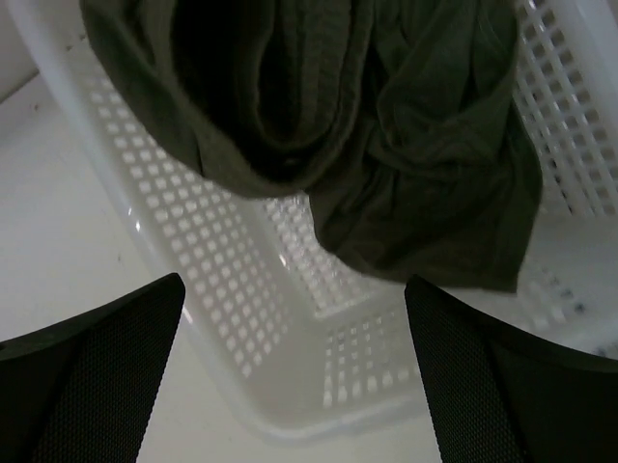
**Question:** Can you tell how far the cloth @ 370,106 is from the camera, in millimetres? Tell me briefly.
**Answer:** Around 230 millimeters.

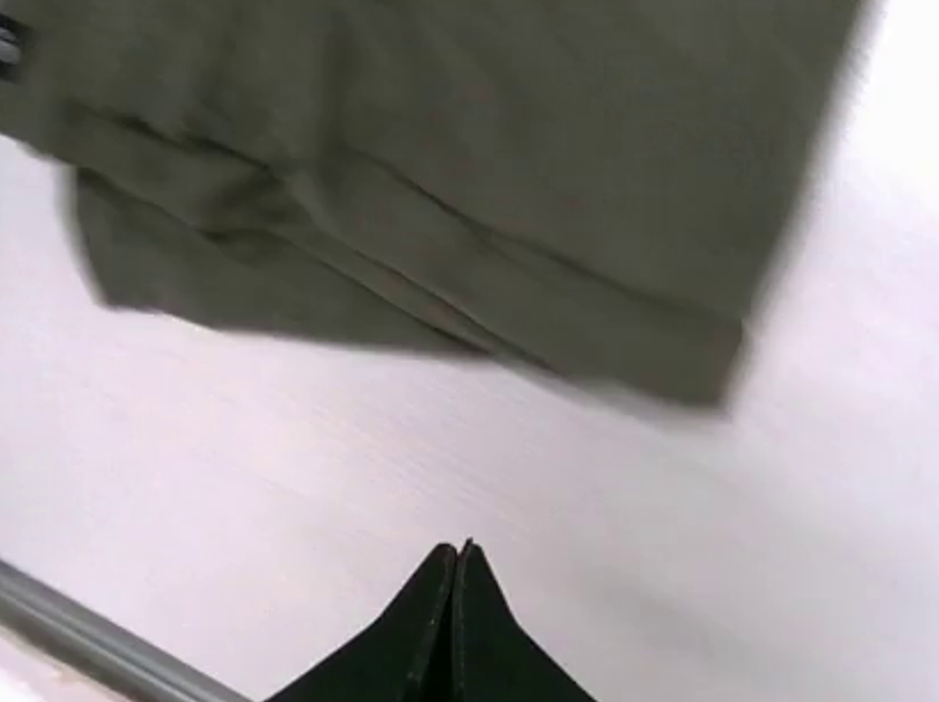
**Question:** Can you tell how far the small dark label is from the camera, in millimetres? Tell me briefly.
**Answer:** Around 245 millimeters.

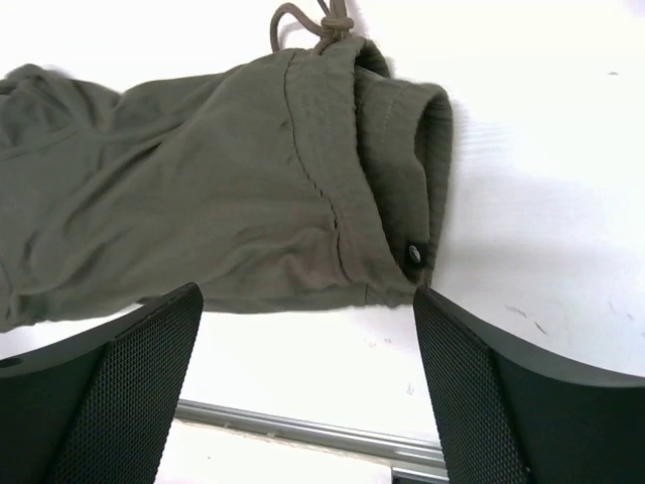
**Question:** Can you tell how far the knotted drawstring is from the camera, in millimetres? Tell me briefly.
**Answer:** Around 255 millimeters.

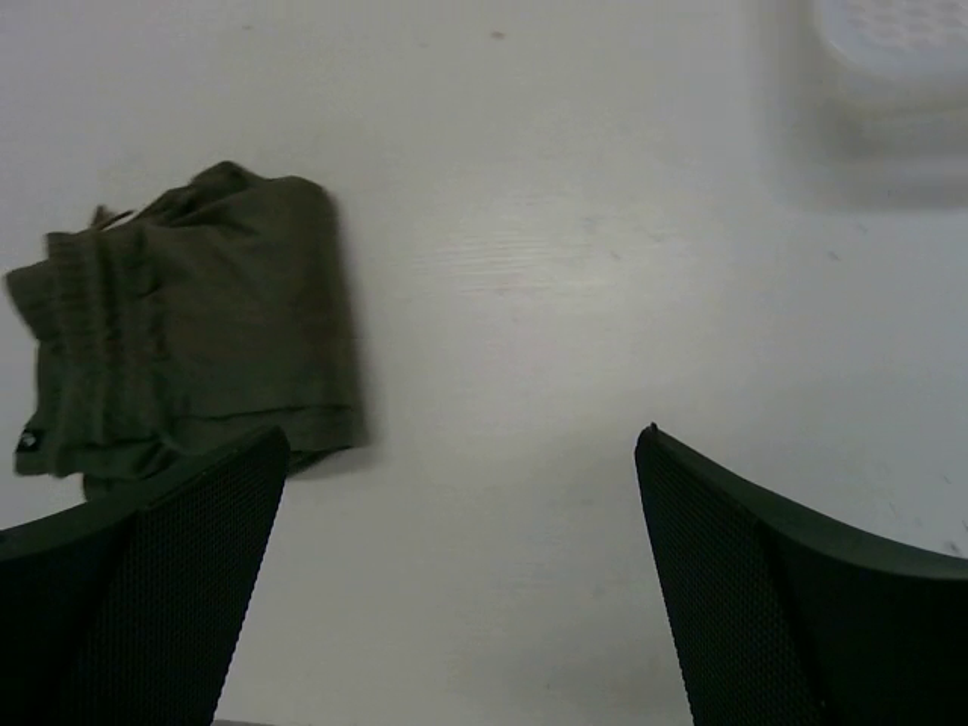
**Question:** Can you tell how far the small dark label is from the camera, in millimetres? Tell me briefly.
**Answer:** Around 400 millimeters.

